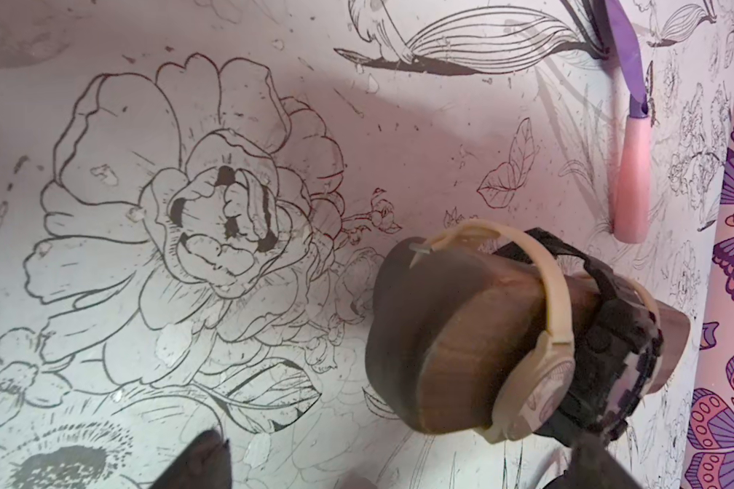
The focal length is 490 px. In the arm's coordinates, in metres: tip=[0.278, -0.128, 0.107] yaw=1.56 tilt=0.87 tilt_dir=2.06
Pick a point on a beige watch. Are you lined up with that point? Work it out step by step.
Beige watch: at (538, 359)
Going straight down, the gripper lands at: (185, 326)
Gap right in the picture ≈ 0.064 m
Gap up in the picture ≈ -0.003 m
Picture right, in the arm's axes = (cos(yaw), sin(yaw)) = (cos(1.56), sin(1.56)) = (0.011, 1.000)
Picture up, in the arm's axes = (-sin(yaw), cos(yaw)) = (-1.000, 0.011)
Move = gap right * picture right + gap up * picture up = 0.064 * (0.011, 1.000) + (-0.003) * (-1.000, 0.011) = (0.004, 0.064) m
Target = tip + move = (0.278, -0.128) + (0.004, 0.064) = (0.282, -0.064) m
Length of the move = sqrt(0.004^2 + 0.064^2) = 0.064 m
Lined up (within 0.02 m)? 0.064 >= 0.02, so no
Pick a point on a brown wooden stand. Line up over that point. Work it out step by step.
Brown wooden stand: at (451, 353)
Going straight down, the gripper lands at: (185, 326)
Gap right in the picture ≈ 0.033 m
Gap up in the picture ≈ 0.006 m, ignoring height (the point only appears below the landing spot because of the viewpoint)
Picture right, in the arm's axes = (cos(yaw), sin(yaw)) = (cos(1.56), sin(1.56)) = (0.011, 1.000)
Picture up, in the arm's axes = (-sin(yaw), cos(yaw)) = (-1.000, 0.011)
Move = gap right * picture right + gap up * picture up = 0.033 * (0.011, 1.000) + 0.006 * (-1.000, 0.011) = (-0.006, 0.033) m
Target = tip + move = (0.278, -0.128) + (-0.006, 0.033) = (0.272, -0.095) m
Length of the move = sqrt((-0.006)^2 + 0.033^2) = 0.034 m
Lined up to begin with (within 0.02 m)? 0.034 >= 0.02, so no
